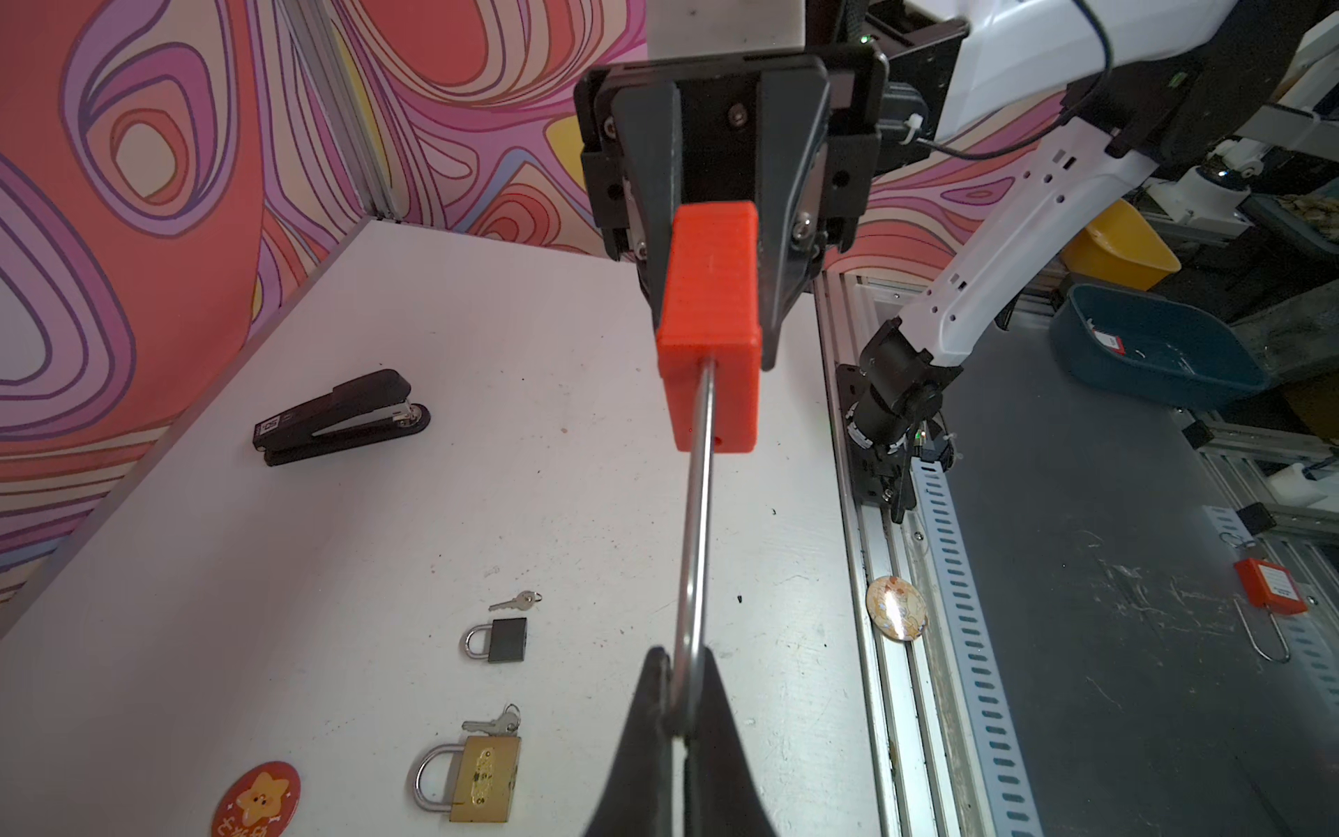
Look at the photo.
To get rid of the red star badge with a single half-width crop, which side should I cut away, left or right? left
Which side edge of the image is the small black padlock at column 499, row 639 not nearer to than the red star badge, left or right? left
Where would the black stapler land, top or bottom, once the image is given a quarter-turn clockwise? top
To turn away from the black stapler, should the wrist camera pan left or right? right
